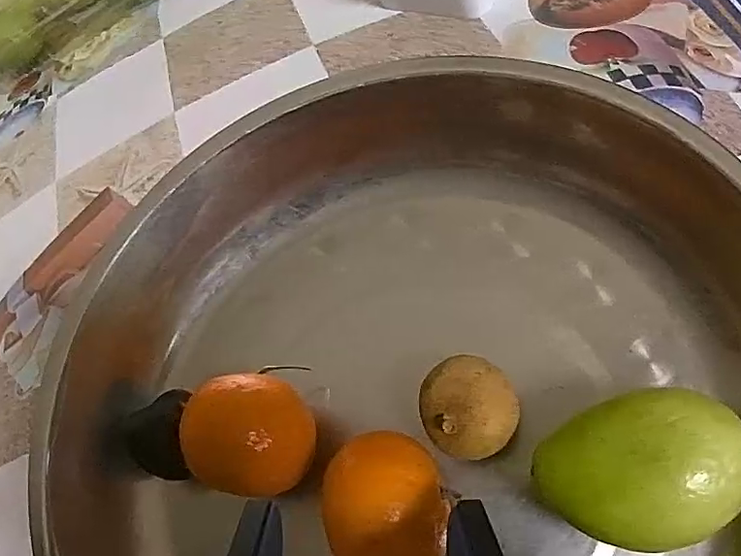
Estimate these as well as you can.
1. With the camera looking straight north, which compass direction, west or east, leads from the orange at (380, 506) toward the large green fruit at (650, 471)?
east
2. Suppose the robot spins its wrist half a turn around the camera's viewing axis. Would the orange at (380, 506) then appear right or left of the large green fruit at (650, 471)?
right
